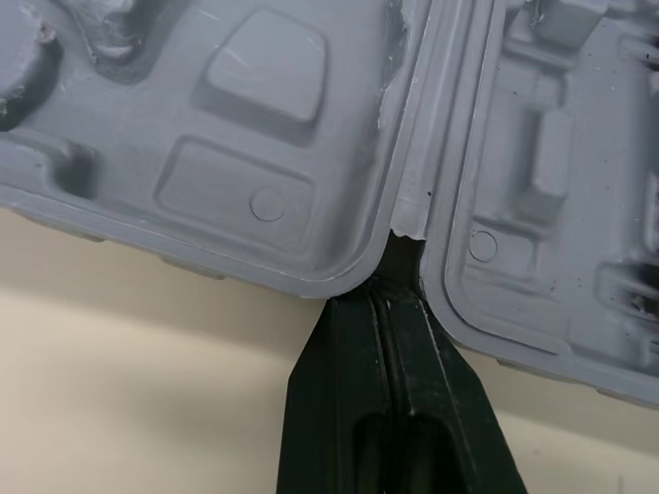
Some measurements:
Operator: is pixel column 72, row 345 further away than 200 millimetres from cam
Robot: No
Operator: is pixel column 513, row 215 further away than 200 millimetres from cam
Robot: No
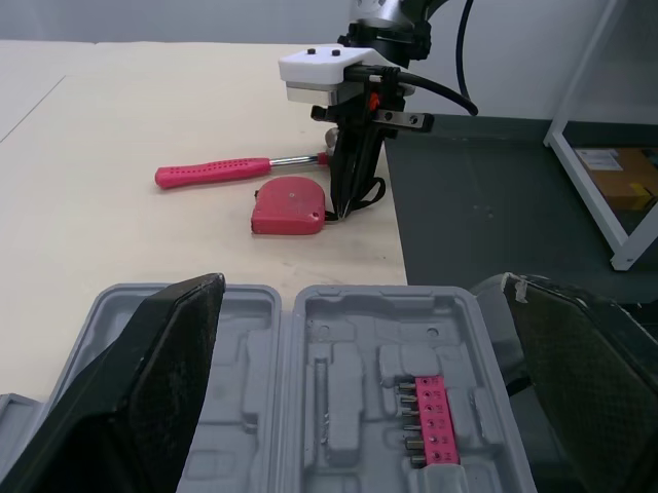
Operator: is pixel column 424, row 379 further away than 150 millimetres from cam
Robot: Yes
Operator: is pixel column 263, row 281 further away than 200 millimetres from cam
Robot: Yes
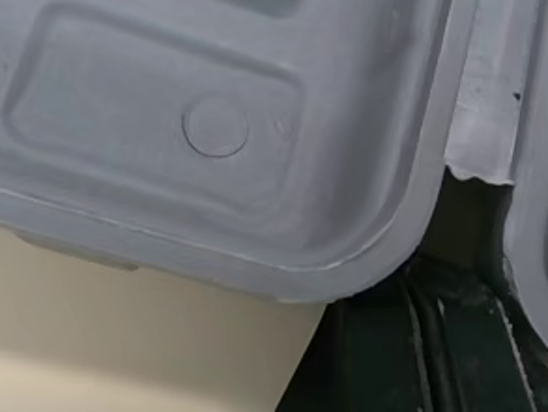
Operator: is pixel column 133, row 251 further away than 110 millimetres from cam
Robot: No
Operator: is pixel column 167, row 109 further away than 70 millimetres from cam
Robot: Yes
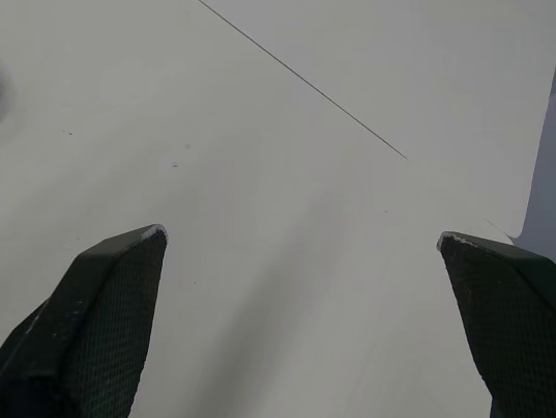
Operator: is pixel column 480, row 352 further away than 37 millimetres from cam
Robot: Yes
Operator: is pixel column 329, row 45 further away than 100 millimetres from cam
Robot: Yes
